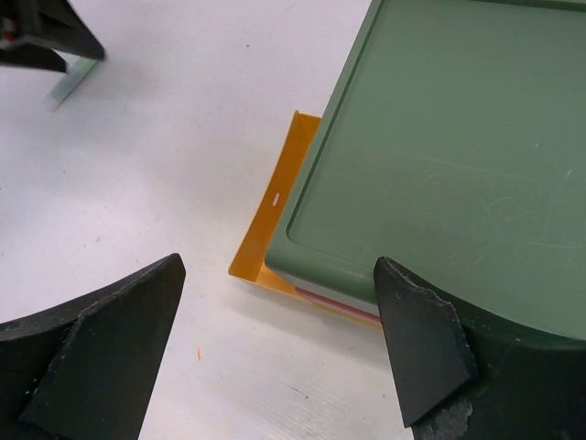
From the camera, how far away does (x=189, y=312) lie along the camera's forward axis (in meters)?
0.396

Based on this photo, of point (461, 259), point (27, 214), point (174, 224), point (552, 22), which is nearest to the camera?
point (461, 259)

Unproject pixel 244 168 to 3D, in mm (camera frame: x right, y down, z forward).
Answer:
(-59, -70, 440)

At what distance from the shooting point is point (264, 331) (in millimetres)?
374

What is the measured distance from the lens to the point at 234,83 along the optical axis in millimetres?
486

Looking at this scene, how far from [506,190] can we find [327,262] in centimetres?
8.7

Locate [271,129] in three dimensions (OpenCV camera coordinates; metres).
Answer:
(-0.027, -0.120, 0.450)

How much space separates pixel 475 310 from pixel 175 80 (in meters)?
0.523

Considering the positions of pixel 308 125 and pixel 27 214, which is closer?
pixel 308 125

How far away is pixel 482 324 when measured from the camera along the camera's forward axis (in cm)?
8.0

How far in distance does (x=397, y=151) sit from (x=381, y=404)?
0.257m

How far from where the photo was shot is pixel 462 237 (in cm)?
15.7

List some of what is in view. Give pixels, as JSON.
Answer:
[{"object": "red-orange strip", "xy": [340, 305]}]

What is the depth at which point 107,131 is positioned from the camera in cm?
50.2

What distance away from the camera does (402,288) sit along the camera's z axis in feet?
0.378

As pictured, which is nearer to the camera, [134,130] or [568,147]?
[568,147]

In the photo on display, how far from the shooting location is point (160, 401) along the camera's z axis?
37.1cm

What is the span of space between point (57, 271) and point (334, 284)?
0.425m
